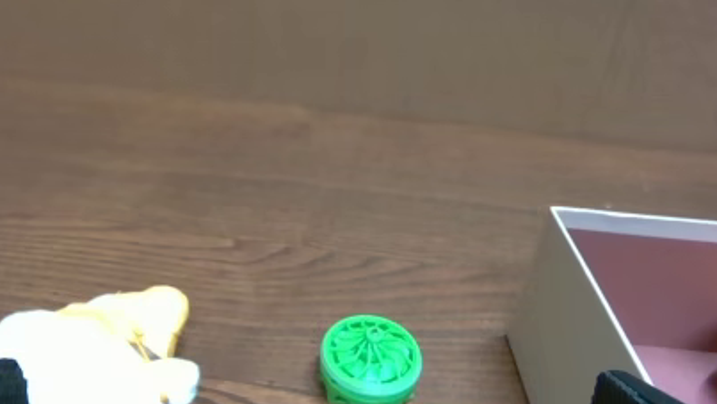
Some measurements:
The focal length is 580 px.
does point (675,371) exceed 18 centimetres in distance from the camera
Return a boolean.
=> true
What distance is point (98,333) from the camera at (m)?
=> 0.227 metres
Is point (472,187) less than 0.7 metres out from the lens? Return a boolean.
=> true
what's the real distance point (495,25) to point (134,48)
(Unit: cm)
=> 36.7 centimetres
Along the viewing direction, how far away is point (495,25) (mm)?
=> 567 millimetres
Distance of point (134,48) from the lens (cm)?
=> 58.3 centimetres
